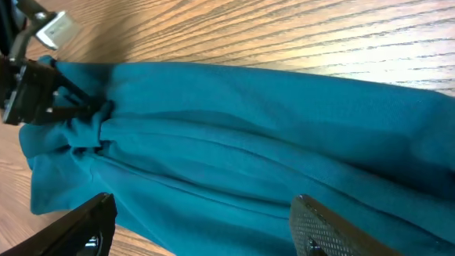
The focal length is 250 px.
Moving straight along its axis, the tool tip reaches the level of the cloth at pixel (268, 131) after 12.3 cm.
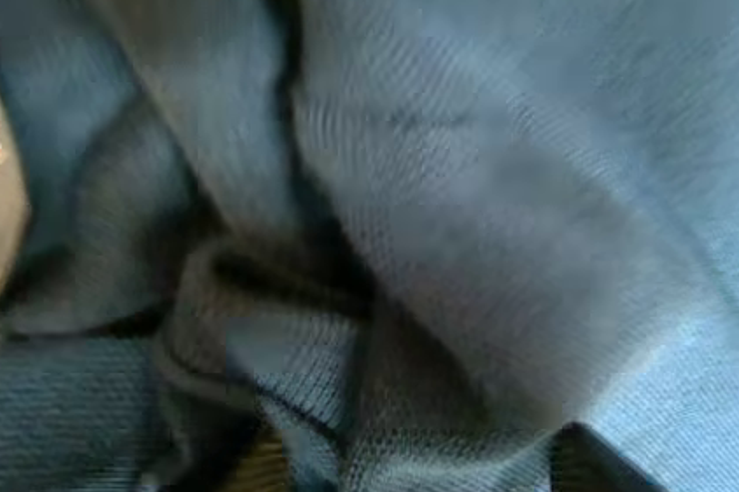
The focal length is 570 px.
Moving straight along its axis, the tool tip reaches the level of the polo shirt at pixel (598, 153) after 2.9 cm.
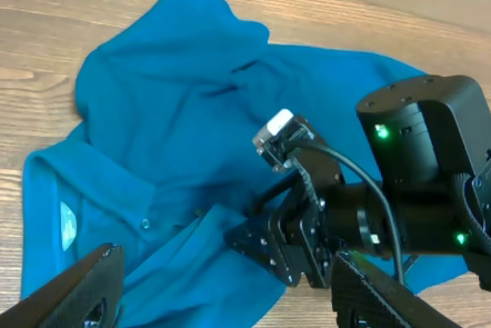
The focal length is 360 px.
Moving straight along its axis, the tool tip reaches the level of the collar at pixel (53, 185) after 23.9 cm.
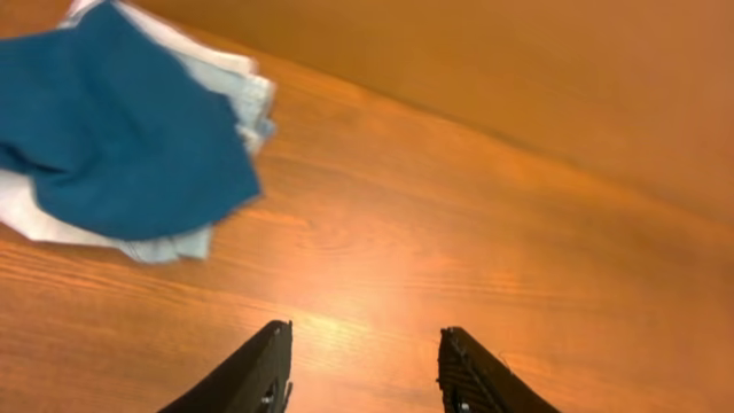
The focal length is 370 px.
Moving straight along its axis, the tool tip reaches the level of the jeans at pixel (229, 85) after 38.7 cm.
